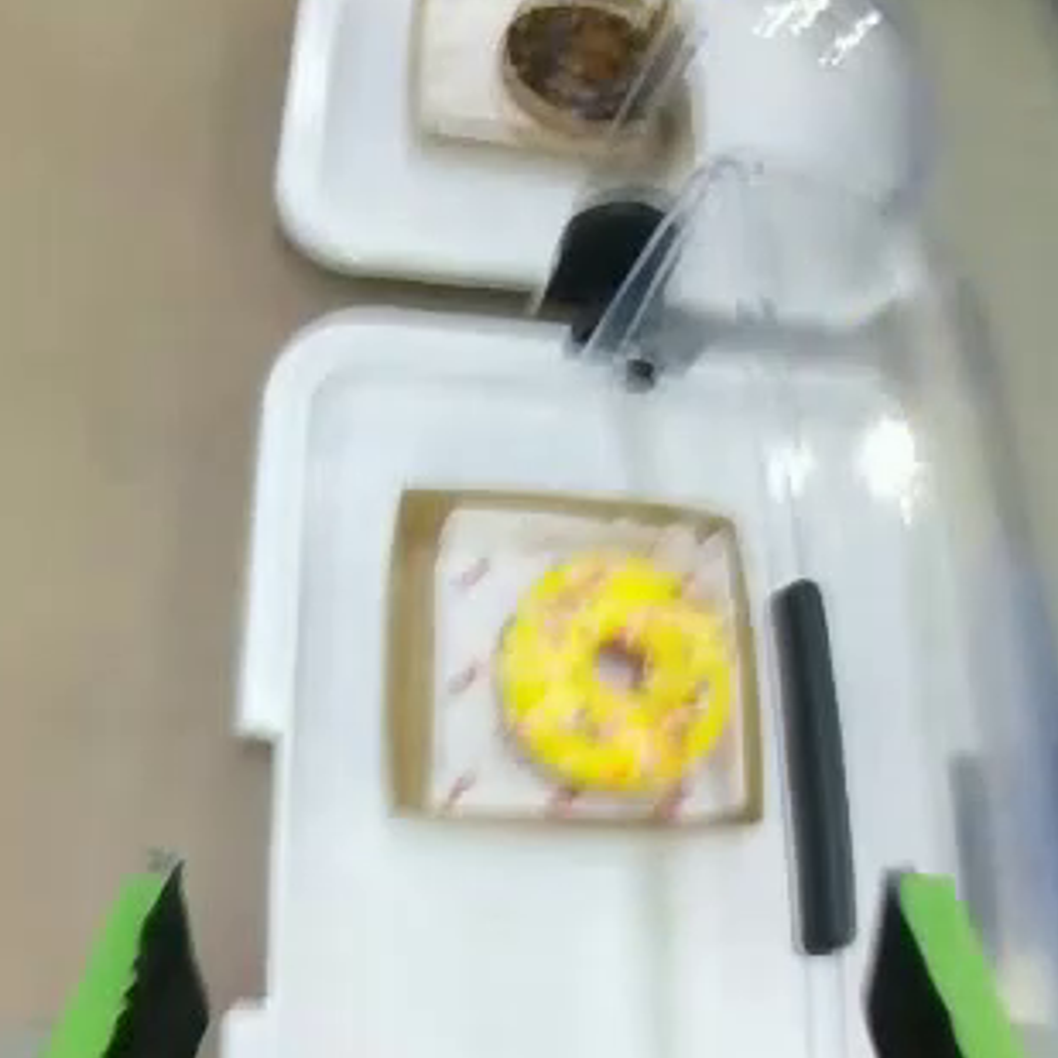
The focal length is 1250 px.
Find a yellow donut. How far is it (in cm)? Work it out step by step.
Position in the image: (624, 731)
Edge pixels: (530, 593), (697, 760)
Apparent span = √((697 - 530)² + (760 - 593)²) = 236 px
Actual span ≈ 9.0 cm
Distance from the camera = focal length × actual span / apparent span = 1250 × 9.0 / 236 = 47.7 cm
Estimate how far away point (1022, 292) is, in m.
1.832
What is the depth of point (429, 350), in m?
0.520
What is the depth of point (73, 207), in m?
0.550
